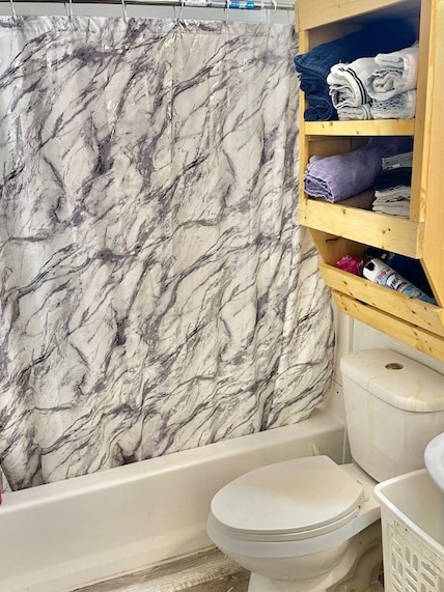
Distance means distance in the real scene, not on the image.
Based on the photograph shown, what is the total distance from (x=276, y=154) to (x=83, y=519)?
1.36 m

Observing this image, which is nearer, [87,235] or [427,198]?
[427,198]

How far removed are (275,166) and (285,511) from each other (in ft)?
3.58

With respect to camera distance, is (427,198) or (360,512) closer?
(427,198)

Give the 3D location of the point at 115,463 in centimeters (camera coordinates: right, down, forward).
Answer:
(-37, 59, 226)

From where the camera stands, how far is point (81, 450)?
2.19 meters

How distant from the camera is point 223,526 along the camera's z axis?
5.87 feet

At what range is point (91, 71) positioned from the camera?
74.1 inches

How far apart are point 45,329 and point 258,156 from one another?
0.89m

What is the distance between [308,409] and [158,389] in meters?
0.61

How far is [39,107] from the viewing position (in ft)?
6.14

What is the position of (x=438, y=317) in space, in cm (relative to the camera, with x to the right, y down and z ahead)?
(56, 6, 163)

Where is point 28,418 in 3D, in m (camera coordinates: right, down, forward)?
(-0.63, 0.40, 2.13)

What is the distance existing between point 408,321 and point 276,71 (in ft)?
2.99

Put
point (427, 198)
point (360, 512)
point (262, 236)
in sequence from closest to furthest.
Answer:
1. point (427, 198)
2. point (360, 512)
3. point (262, 236)

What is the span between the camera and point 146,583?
2166 millimetres

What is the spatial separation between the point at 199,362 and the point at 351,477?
2.12 feet

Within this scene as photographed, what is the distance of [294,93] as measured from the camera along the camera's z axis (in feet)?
6.89

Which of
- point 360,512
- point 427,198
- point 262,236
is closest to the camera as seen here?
point 427,198

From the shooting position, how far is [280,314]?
7.56ft

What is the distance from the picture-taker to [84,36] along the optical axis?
6.08 ft

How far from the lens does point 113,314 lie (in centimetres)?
210

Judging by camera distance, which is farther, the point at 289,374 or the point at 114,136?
the point at 289,374
